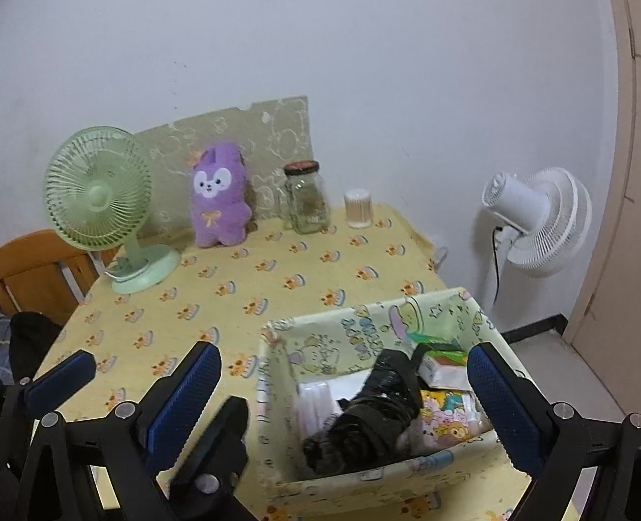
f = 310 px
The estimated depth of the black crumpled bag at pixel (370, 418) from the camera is 17.0 centimeters.
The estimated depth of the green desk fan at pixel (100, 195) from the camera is 39.4 centimeters.
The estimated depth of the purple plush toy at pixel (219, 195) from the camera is 60.1 centimeters.
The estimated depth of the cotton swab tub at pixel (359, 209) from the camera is 61.8 centimeters.
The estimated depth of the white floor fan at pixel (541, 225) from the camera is 57.6 centimeters.
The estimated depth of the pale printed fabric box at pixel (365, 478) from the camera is 14.0 centimeters.
